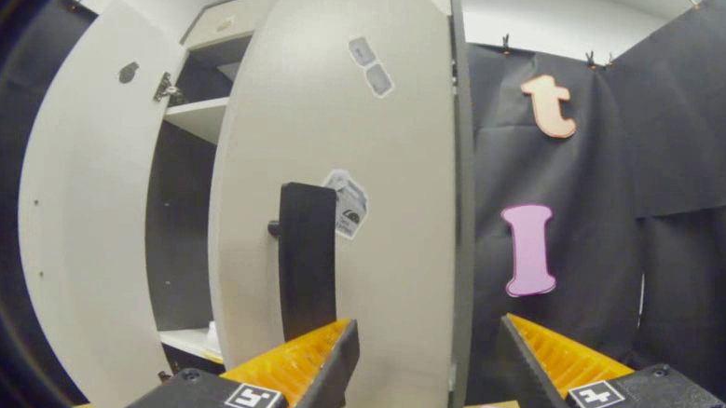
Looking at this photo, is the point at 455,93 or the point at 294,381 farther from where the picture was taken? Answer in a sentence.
The point at 455,93, it's more distant.
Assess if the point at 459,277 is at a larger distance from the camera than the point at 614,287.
No.
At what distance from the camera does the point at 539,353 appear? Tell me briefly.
9.7 centimeters.
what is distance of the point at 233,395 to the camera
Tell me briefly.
Maybe 7.1 centimeters.
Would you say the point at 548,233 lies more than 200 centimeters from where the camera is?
No.
